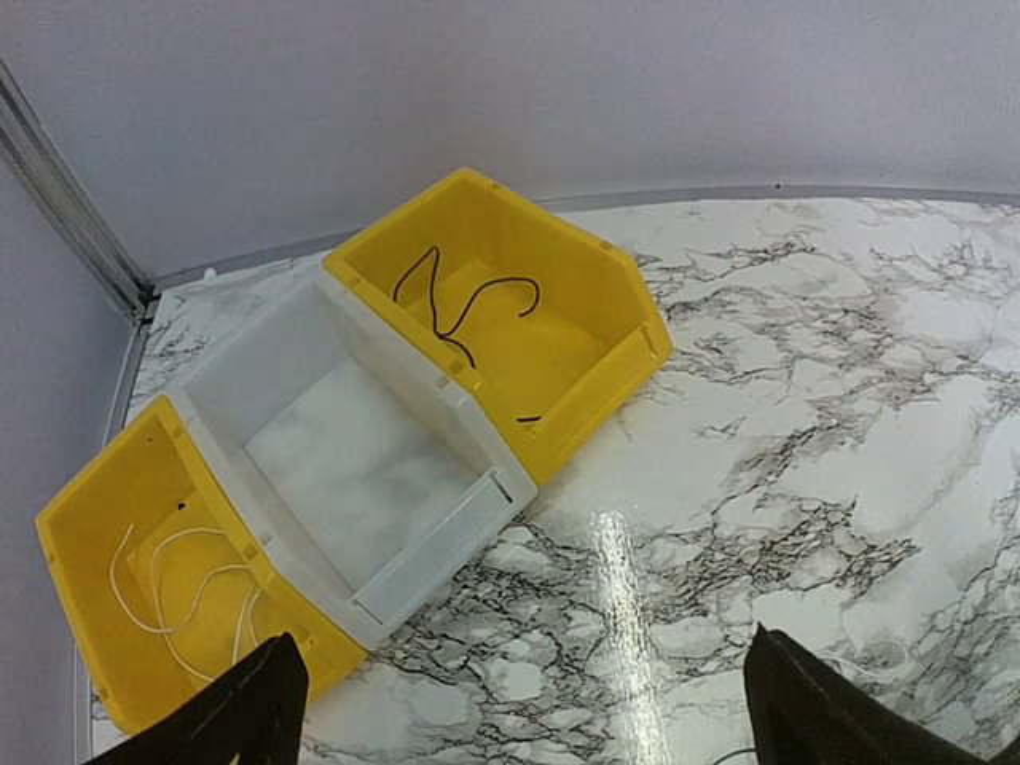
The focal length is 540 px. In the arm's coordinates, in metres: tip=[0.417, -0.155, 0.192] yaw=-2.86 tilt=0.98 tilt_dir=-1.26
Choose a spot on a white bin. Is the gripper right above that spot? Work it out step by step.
White bin: at (370, 477)
Where the gripper would land: (545, 681)
Error right in the image ≈ -0.102 m
Error up in the image ≈ 0.117 m
Image right, in the arm's axes = (cos(yaw), sin(yaw)) = (cos(-2.86), sin(-2.86)) = (-0.961, -0.278)
Image up, in the arm's axes = (-sin(yaw), cos(yaw)) = (0.278, -0.961)
Move = error right × image right + error up × image up = -0.102 × (-0.961, -0.278) + 0.117 × (0.278, -0.961) = (0.131, -0.084) m
Goal = tip + move = (0.417, -0.155) + (0.131, -0.084) = (0.548, -0.239) m
Length of the move = √(0.131² + (-0.084)²) = 0.156 m
Lined up (within 0.02 m)? 0.156 ≥ 0.02, so no
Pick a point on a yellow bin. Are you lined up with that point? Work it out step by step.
Yellow bin: at (536, 311)
Where the gripper would land: (545, 681)
Error right in the image ≈ 0.002 m
Error up in the image ≈ 0.236 m
Image right, in the arm's axes = (cos(yaw), sin(yaw)) = (cos(-2.86), sin(-2.86)) = (-0.961, -0.278)
Image up, in the arm's axes = (-sin(yaw), cos(yaw)) = (0.278, -0.961)
Move = error right × image right + error up × image up = 0.002 × (-0.961, -0.278) + 0.236 × (0.278, -0.961) = (0.064, -0.227) m
Goal = tip + move = (0.417, -0.155) + (0.064, -0.227) = (0.481, -0.382) m
Length of the move = √(0.064² + (-0.227)²) = 0.236 m
Lined up (within 0.02 m)? 0.236 ≥ 0.02, so no
